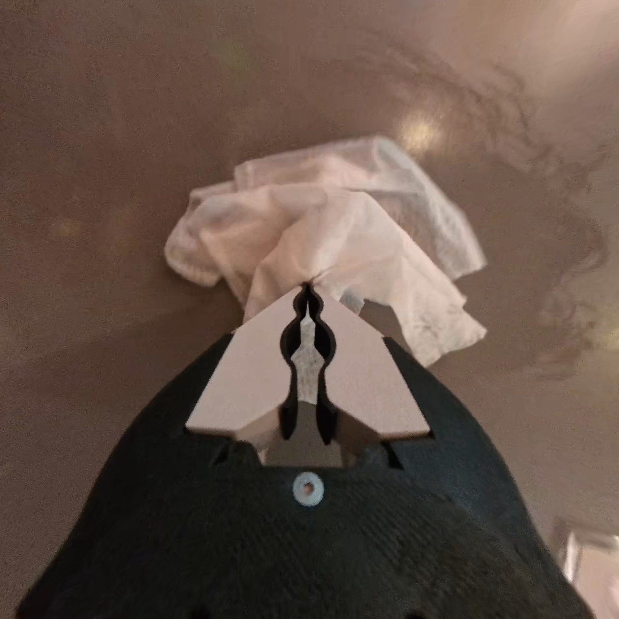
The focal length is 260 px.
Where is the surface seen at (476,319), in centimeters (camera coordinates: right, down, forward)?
(10.0, 0.6, 15.6)

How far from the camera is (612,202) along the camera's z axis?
0.527 feet

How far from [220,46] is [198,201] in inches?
4.18

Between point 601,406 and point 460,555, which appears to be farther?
point 601,406

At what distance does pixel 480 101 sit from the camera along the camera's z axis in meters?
0.166

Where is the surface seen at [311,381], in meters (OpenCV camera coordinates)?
(0.001, 0.041, 0.149)

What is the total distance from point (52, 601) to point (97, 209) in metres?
0.185

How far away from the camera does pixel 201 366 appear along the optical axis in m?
0.082

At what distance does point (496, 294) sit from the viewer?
0.515ft

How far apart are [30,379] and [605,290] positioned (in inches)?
13.69

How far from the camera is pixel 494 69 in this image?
0.167 metres

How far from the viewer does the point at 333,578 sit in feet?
0.130

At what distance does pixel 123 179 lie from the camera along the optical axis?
0.162 metres

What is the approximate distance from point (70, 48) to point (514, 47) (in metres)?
0.286

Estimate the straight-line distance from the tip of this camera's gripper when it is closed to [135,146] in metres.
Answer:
0.141

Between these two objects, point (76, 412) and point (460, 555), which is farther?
point (76, 412)

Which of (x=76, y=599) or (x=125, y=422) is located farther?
(x=125, y=422)

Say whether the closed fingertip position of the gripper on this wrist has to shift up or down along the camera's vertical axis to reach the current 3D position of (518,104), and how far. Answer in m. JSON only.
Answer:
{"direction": "up", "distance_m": 0.116}

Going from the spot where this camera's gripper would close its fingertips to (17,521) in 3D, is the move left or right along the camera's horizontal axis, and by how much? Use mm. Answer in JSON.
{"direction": "left", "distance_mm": 166}

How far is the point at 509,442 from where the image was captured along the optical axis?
150mm

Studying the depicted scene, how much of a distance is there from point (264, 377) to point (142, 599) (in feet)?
0.154

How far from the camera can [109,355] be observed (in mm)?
154

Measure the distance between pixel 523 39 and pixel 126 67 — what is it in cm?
25.6

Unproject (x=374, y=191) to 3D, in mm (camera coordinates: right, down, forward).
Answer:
(38, -70, 153)

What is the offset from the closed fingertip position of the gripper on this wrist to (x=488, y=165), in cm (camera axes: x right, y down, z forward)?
(11.2, -7.6, 1.0)
